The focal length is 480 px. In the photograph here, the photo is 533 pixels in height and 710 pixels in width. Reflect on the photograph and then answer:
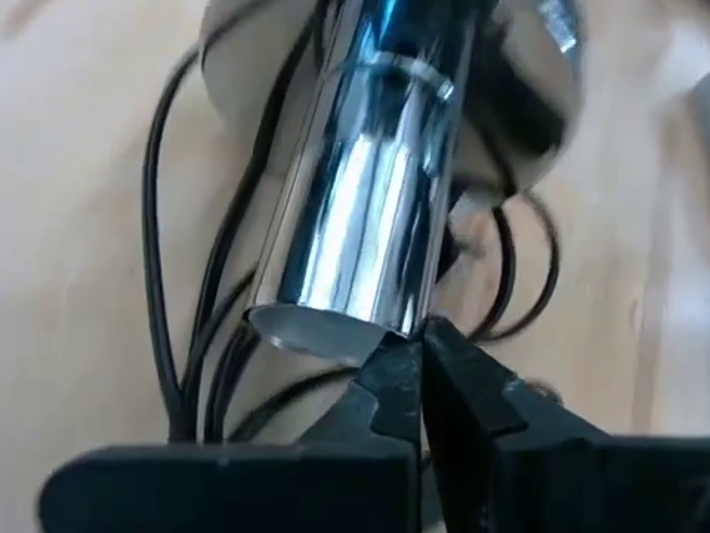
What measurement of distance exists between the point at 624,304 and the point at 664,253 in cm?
5.1

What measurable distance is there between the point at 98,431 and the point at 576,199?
0.216 metres

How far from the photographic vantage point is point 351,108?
0.103 m

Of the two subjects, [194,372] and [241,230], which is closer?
[194,372]

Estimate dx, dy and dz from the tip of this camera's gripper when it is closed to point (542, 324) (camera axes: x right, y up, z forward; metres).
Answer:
(0.063, -0.006, 0.087)

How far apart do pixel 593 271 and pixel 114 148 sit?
7.93 inches

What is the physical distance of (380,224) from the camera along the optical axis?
9.5 cm

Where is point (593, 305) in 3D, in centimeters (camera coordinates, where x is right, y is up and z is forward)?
(10.8, -1.8, 21.2)

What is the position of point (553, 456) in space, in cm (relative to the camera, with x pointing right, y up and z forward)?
(1.9, -1.8, 4.4)

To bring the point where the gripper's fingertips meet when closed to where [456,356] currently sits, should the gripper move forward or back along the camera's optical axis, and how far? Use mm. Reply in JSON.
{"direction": "back", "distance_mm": 25}

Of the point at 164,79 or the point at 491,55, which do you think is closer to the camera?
the point at 491,55

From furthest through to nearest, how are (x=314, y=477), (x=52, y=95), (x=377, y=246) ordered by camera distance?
(x=52, y=95) > (x=377, y=246) > (x=314, y=477)

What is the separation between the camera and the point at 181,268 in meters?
0.143

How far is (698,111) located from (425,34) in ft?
0.990

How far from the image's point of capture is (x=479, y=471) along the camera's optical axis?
0.210 ft

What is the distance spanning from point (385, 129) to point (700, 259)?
248 mm

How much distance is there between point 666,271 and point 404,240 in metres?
0.212

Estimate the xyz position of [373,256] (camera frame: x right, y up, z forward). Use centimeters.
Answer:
(0.4, 0.2, 9.3)

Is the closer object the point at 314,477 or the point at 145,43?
the point at 314,477

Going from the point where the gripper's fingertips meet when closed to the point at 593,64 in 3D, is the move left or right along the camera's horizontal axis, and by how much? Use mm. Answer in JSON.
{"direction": "right", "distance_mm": 125}

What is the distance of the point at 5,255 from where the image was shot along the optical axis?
0.412 ft

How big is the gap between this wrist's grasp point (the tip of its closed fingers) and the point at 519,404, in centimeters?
4.3

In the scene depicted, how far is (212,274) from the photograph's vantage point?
0.472 ft

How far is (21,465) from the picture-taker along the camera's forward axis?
114 millimetres

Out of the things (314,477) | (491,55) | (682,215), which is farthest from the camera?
(682,215)

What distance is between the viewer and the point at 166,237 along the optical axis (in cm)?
14.4

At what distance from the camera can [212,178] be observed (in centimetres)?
15.5
